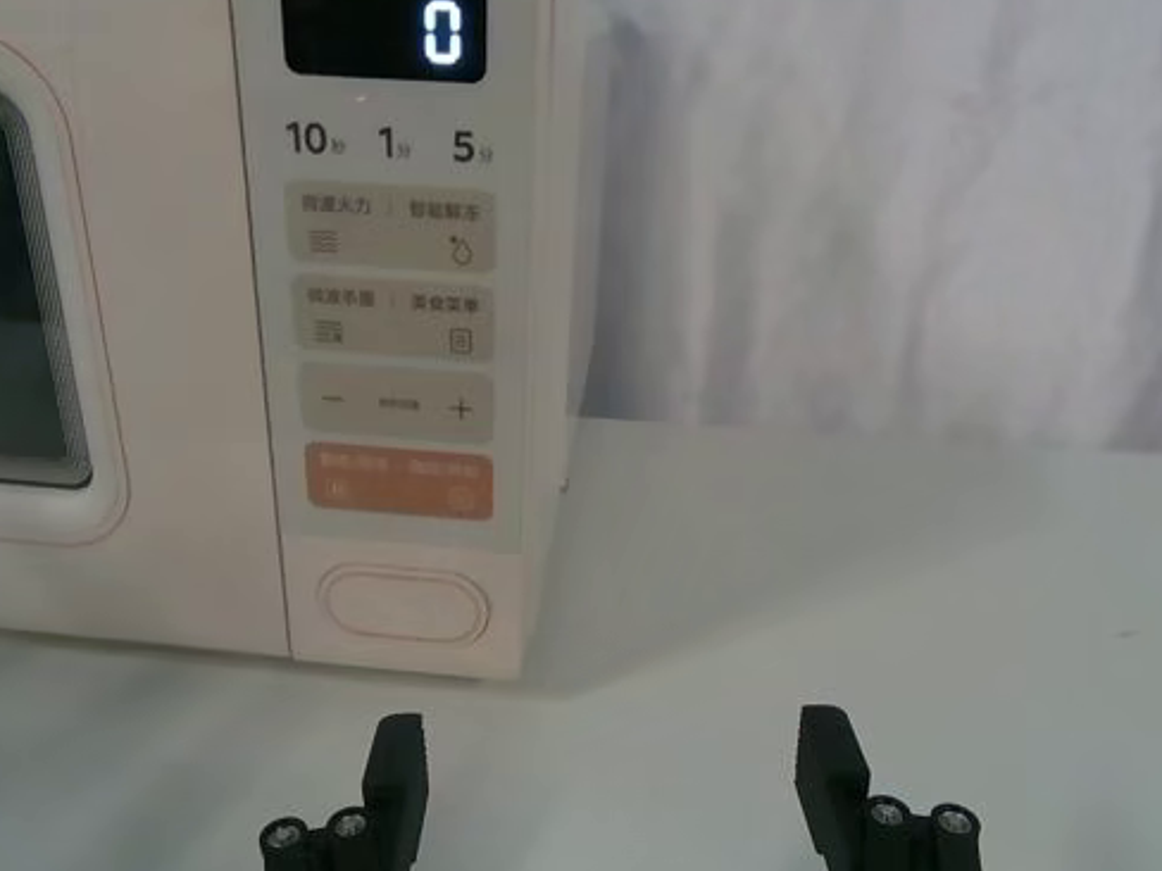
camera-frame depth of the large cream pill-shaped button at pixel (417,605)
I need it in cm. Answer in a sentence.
The range from the camera to the large cream pill-shaped button at pixel (417,605) is 30.7 centimetres.
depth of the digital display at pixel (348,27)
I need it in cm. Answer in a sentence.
The range from the camera to the digital display at pixel (348,27) is 23.4 centimetres.
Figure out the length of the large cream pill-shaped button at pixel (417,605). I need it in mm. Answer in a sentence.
A ruler laid along the large cream pill-shaped button at pixel (417,605) would read about 56 millimetres.
